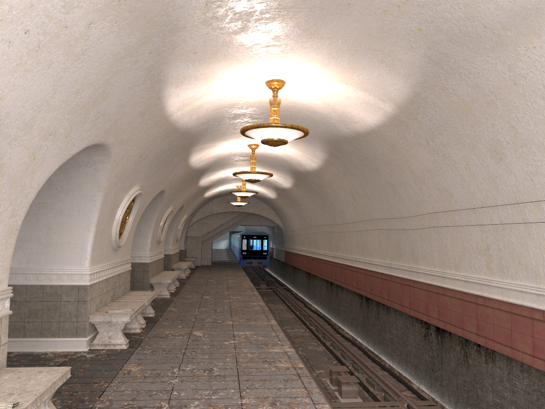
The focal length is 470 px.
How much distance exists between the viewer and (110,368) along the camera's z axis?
20.1ft

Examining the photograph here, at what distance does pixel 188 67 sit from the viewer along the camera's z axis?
5.57 meters

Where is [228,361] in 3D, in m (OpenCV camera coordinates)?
(-0.61, 2.18, 6.55)

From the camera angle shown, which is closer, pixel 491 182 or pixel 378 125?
pixel 491 182

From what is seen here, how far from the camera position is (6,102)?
3.40 m

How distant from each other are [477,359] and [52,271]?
6.37 metres

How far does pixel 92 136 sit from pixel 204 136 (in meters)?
4.36

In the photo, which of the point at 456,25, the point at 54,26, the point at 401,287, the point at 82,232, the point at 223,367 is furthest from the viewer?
the point at 401,287

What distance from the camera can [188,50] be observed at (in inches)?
201

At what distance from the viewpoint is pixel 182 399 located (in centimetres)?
502

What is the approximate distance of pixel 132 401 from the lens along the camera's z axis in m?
4.95

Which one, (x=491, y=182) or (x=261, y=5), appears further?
(x=491, y=182)

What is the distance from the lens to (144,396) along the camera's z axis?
5.10 metres

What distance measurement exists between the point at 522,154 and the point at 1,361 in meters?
5.58

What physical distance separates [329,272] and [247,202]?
6501 mm

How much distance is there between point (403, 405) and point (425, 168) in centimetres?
377

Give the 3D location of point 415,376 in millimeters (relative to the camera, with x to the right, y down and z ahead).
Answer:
(2709, 3252, 8913)

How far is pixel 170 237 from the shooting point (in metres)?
19.0

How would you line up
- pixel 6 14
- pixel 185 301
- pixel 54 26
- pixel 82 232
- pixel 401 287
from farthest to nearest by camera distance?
1. pixel 185 301
2. pixel 401 287
3. pixel 82 232
4. pixel 54 26
5. pixel 6 14

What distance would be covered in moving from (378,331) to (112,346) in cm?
634

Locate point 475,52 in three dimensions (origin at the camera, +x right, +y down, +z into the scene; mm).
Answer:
(1941, -1452, 4511)

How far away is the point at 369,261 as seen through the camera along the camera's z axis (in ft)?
37.7

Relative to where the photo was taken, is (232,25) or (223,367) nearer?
(232,25)
